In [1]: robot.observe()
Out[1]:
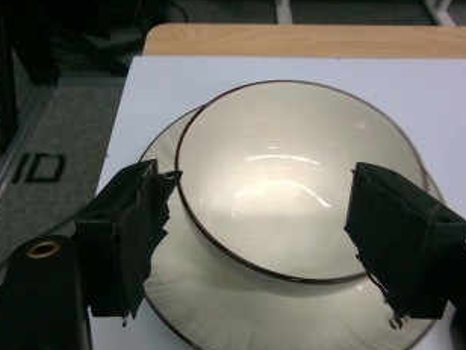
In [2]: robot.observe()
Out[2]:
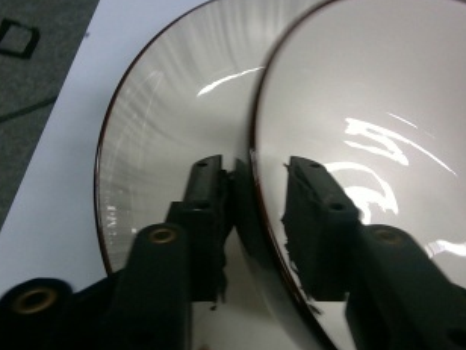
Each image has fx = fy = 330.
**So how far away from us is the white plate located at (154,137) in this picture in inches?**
4.9 in.

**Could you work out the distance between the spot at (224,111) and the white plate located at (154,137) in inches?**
1.4 in.

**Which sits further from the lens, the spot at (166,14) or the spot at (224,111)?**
The spot at (166,14).

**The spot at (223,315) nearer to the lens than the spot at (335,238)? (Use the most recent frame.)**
No.

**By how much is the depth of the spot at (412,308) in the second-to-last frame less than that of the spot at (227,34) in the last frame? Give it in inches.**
2.6 in.

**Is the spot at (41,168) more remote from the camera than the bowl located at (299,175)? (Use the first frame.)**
Yes.

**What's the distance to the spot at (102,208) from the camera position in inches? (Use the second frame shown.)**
3.8 in.

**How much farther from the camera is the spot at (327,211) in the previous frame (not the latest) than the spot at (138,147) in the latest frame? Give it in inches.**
3.7 in.

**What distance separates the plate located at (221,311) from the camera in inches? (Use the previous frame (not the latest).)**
6.7 in.

